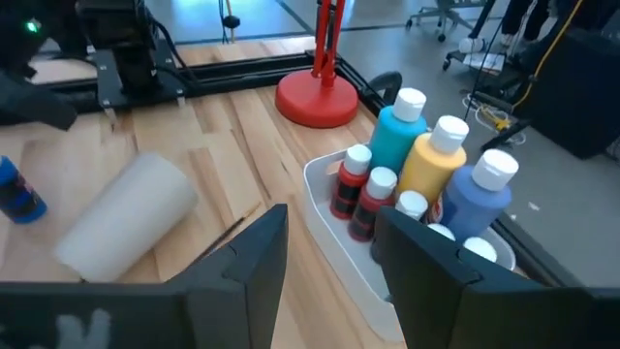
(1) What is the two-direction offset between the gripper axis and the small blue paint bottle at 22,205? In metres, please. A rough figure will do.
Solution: left 0.31, down 0.09
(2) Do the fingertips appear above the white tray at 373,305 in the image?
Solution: yes
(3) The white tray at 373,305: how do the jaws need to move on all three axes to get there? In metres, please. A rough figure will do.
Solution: right 0.05, down 0.16, forward 0.13
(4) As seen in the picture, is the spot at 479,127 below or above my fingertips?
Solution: above
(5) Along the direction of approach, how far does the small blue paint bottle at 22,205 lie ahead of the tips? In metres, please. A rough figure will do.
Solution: 0.20
